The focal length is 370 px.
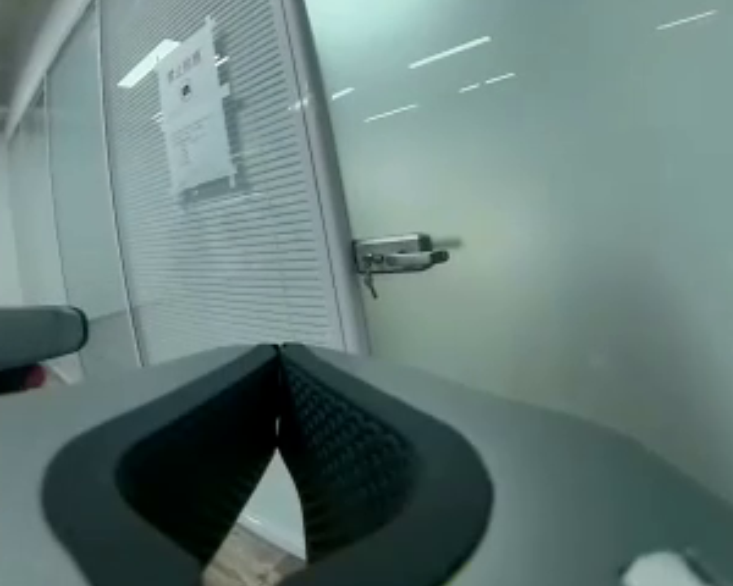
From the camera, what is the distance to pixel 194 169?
3.126 feet

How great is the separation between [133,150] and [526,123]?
1299 mm

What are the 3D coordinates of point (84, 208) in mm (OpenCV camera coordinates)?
(-1453, -351, 1536)

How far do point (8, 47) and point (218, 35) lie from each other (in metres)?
4.289

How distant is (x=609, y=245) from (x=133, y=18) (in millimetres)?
1621

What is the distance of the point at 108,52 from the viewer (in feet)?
3.545

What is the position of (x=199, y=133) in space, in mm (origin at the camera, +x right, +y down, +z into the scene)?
(-469, -436, 897)

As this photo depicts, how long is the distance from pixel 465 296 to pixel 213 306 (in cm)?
73.3

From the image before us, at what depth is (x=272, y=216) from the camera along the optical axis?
2.801 feet

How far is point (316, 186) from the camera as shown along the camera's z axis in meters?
0.756

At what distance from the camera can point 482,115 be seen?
601 mm

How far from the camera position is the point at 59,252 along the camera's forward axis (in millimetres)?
1949

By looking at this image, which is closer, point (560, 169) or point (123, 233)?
point (560, 169)

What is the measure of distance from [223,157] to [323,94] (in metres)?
0.345

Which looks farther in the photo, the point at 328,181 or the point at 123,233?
the point at 123,233

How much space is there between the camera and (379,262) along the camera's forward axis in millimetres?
778

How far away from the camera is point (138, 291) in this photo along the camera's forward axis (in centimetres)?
135.3

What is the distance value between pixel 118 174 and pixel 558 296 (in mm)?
1534

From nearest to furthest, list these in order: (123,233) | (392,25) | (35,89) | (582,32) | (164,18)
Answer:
(582,32) → (392,25) → (164,18) → (123,233) → (35,89)

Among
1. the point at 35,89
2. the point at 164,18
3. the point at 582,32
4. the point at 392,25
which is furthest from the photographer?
the point at 35,89

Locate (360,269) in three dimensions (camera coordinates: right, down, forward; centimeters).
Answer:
(-1.2, -4.8, 80.7)

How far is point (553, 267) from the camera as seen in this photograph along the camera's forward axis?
63.2cm

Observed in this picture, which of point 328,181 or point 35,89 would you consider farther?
point 35,89
